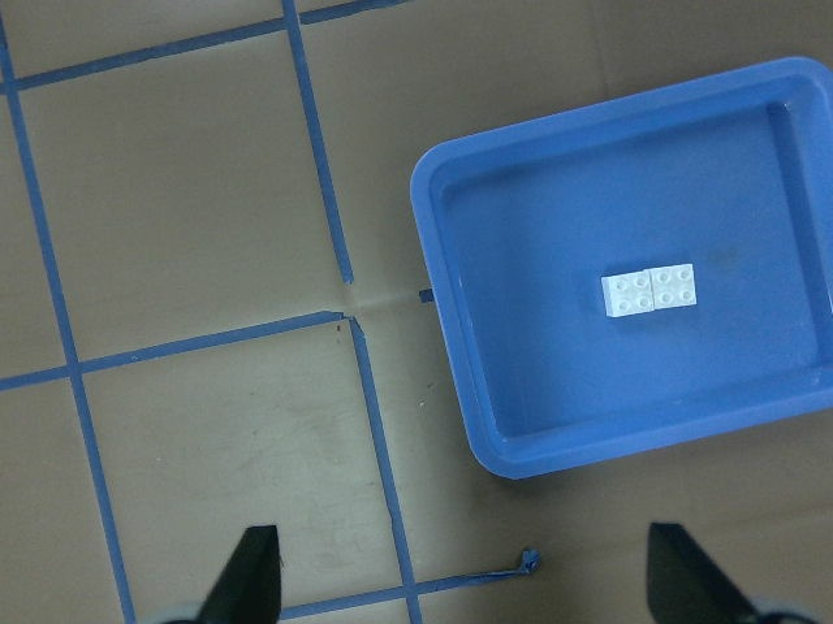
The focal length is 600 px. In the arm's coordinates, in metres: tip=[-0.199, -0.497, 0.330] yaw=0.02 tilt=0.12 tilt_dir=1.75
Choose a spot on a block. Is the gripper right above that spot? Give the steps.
Block: at (626, 291)
Spot straight below the gripper: (446, 384)
Offset right in the image ≈ 0.141 m
Offset up in the image ≈ 0.073 m
Image right, in the arm's axes = (cos(yaw), sin(yaw)) = (cos(0.02), sin(0.02)) = (1.000, 0.020)
Image up, in the arm's axes = (-sin(yaw), cos(yaw)) = (-0.020, 1.000)
Move = offset right × image right + offset up × image up = 0.141 × (1.000, 0.020) + 0.073 × (-0.020, 1.000) = (0.140, 0.076) m
New position = tip + move = (-0.199, -0.497) + (0.140, 0.076) = (-0.059, -0.421) m
Length of the move = √(0.140² + 0.076²) = 0.159 m
Lined up (within 0.02 m)? 0.159 ≥ 0.02, so no
